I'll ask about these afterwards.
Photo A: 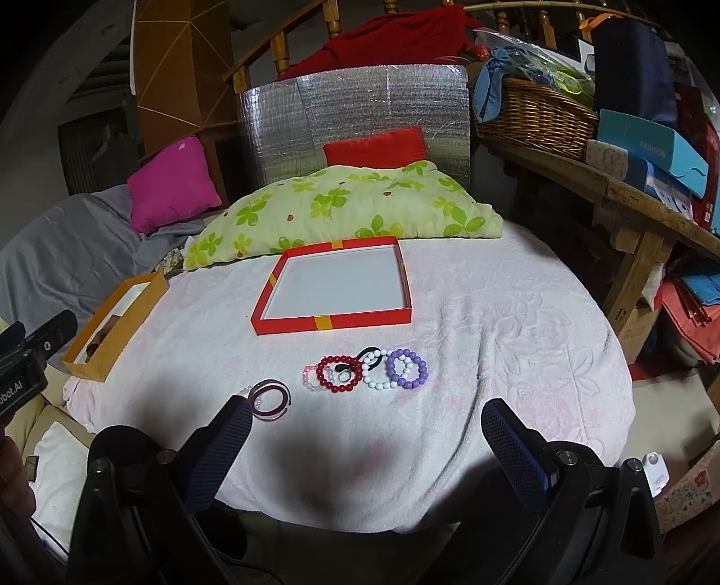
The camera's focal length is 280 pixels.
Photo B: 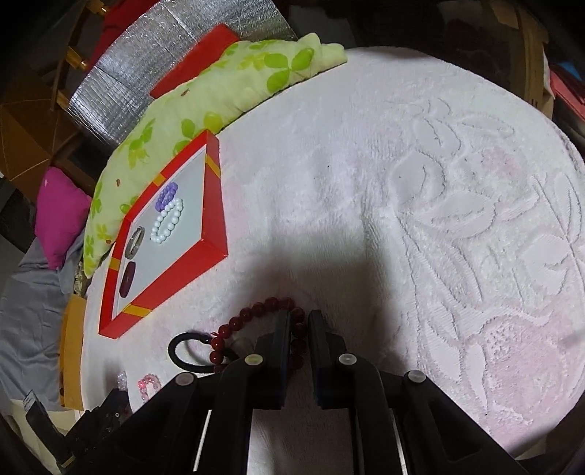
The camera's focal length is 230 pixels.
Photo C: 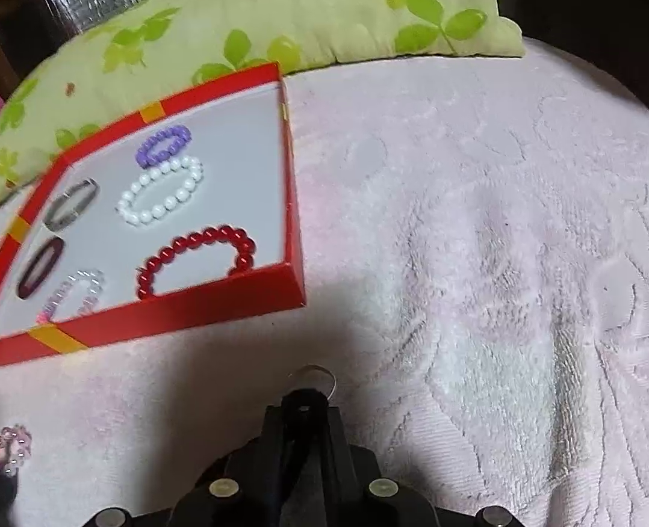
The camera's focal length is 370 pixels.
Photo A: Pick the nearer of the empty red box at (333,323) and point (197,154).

the empty red box at (333,323)

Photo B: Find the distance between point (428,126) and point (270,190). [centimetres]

16.2 cm

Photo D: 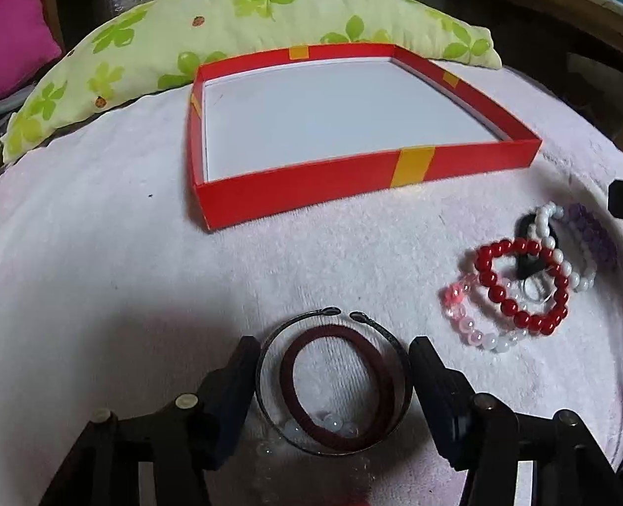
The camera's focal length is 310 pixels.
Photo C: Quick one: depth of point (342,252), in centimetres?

18.4 cm

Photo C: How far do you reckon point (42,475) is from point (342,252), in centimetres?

19.8 cm

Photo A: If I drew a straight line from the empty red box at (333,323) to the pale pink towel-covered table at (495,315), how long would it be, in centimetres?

27.0 cm

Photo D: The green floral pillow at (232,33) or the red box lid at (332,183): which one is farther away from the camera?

the green floral pillow

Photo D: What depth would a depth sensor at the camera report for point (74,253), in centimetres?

16.3 cm

